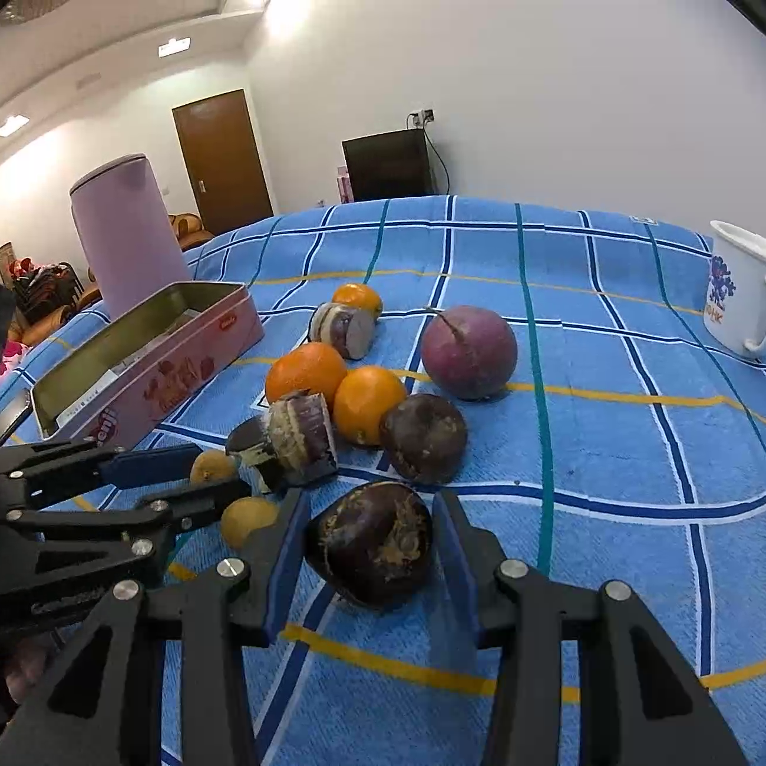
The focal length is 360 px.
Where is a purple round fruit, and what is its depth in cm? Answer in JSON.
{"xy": [468, 347], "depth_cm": 16.7}
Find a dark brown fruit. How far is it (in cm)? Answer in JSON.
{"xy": [425, 432], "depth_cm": 14.8}
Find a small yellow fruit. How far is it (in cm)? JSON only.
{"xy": [248, 514], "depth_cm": 13.5}
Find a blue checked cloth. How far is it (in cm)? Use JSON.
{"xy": [618, 288], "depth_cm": 27.5}
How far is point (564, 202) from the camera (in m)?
1.086
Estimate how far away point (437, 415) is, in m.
0.154
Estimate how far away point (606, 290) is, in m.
0.278
